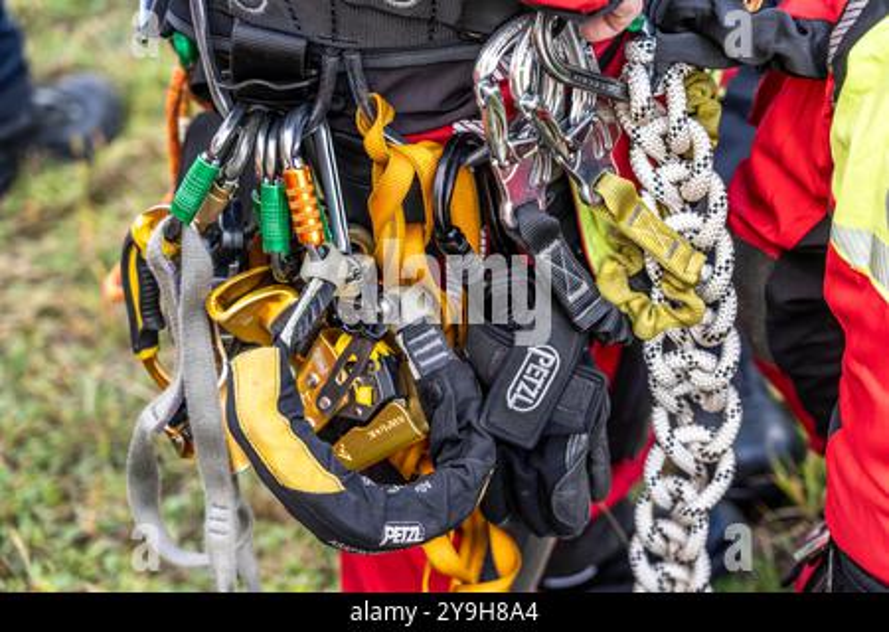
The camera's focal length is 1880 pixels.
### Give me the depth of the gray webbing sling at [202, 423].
About 1.29 m.

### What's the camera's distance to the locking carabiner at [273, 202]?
About 1.24 m.

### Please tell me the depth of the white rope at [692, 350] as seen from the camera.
About 1.30 m.

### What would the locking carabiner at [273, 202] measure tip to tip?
About 0.11 m.

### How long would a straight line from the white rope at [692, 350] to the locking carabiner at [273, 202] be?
About 0.31 m.

